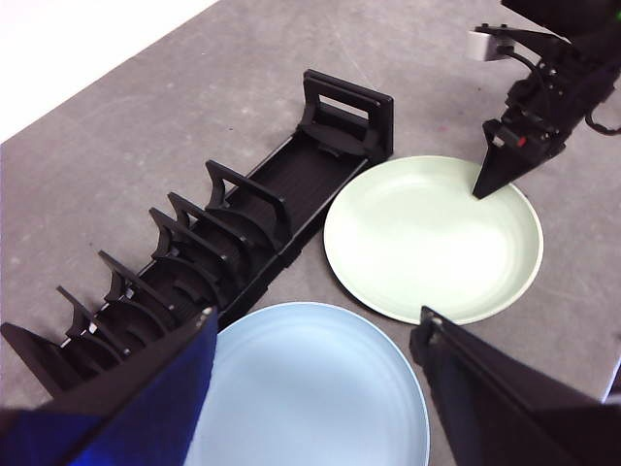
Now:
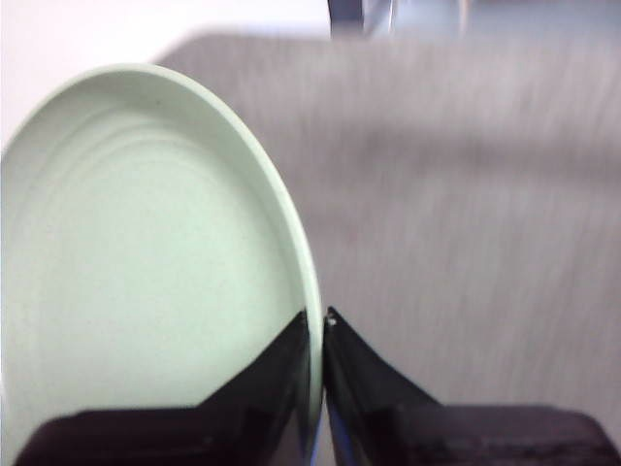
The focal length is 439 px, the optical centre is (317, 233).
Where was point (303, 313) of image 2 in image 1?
on the gripper
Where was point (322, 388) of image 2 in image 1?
on the gripper
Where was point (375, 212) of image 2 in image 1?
[465, 120]
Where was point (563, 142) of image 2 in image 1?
out of view
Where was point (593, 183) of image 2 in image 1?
out of view
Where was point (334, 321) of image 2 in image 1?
on the gripper
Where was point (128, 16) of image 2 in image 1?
out of view
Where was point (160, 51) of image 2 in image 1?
out of view
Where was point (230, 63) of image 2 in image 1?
out of view
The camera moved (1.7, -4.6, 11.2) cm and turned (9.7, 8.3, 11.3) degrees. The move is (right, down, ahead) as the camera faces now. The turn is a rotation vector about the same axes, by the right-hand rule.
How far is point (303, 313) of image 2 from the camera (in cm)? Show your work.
Match in image 1: it moves with the camera, so can't triangulate
Estimated depth ≈ 12.5 cm
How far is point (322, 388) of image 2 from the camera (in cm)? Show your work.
Match in image 1: it moves with the camera, so can't triangulate
Estimated depth ≈ 11.9 cm
